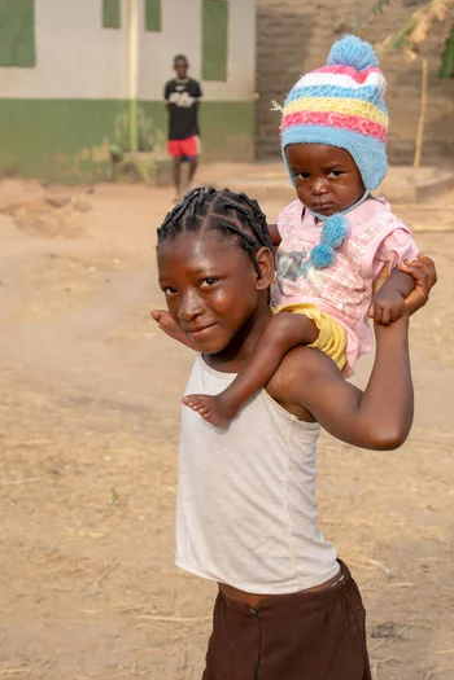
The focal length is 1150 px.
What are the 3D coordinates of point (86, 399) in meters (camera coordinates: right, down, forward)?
(-0.77, 0.32, 6.28)

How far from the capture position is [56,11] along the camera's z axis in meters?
13.5

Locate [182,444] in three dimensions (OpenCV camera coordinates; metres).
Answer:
(-0.08, 0.19, 2.13)

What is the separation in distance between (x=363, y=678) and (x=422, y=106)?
16.0 m

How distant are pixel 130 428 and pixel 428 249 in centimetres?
516

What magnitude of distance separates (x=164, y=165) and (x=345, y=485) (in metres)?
10.4

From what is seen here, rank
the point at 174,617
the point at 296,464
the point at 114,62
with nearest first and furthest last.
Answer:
1. the point at 296,464
2. the point at 174,617
3. the point at 114,62

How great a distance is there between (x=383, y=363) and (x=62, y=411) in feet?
13.9

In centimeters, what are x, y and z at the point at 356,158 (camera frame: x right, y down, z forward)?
(24, -33, 211)

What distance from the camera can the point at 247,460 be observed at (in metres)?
2.01

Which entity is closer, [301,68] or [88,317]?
[88,317]

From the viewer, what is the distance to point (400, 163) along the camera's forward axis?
1877cm

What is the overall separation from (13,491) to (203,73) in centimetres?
1269

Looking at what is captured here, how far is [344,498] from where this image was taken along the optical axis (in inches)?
188

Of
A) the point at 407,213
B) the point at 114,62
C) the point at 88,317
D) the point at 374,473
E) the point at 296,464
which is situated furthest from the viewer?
the point at 114,62

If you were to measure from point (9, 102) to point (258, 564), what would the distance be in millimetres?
11534

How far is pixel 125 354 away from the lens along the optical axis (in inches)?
284

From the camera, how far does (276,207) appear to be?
1239cm

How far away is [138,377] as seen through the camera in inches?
265

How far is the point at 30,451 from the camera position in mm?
5307

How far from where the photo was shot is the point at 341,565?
7.09 feet

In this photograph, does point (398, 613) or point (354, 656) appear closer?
point (354, 656)

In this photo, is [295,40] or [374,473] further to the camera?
[295,40]
